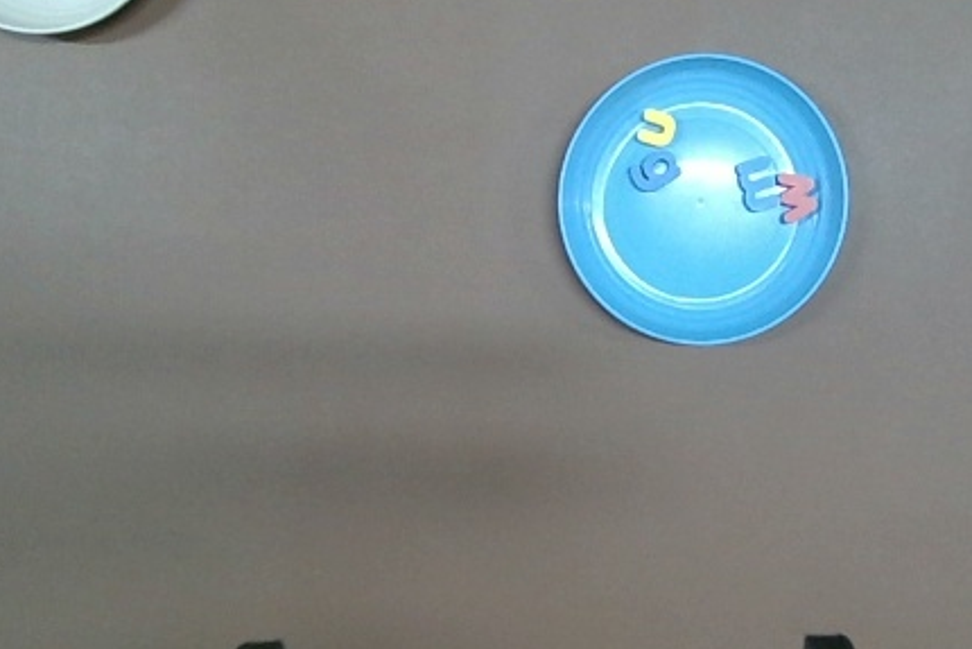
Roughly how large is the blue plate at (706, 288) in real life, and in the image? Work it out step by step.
Physical span: about 20.0 cm
Edges: (557, 200), (848, 200)
Span in pixels = 848 - 557 = 291 px
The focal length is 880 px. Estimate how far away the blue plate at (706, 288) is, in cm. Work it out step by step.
Distance = focal length * physical span / span in pixels = 880 * 20.0 / 291 = 60.5 cm
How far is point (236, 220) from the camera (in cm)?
63.1
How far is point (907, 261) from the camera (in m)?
0.62
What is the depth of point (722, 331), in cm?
61.3
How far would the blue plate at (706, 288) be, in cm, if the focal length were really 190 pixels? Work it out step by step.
Distance = focal length * physical span / span in pixels = 190 * 20.0 / 291 = 13.1 cm
